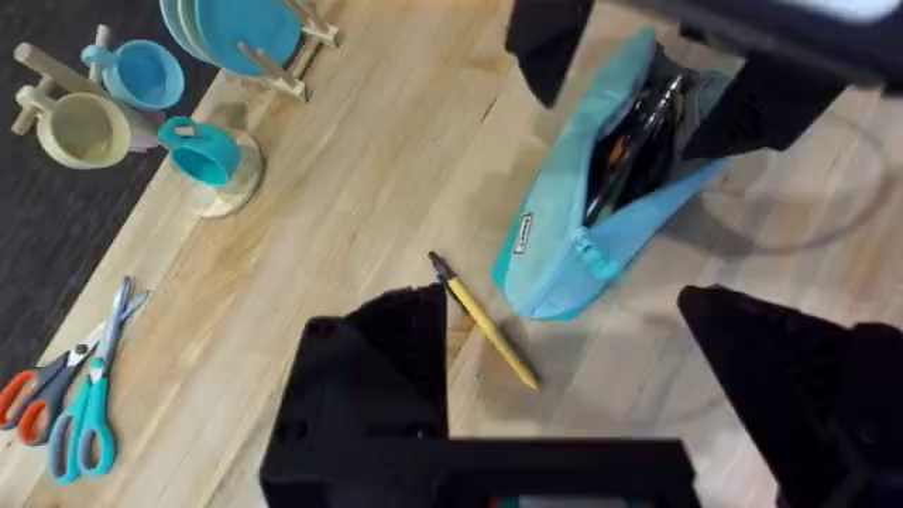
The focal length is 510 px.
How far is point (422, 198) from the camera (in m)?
0.482
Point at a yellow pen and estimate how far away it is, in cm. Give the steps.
Position in the image: (491, 329)
Endpoints: (429, 253), (536, 387)
Apparent span = √((536 − 429)² + (387 − 253)²) = 171 px
Actual span ≈ 14.7 cm
Distance from the camera = focal length × actual span ÷ apparent span = 510 × 14.7 ÷ 171 = 43.8 cm
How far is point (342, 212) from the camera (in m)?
0.502
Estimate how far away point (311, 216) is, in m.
0.511
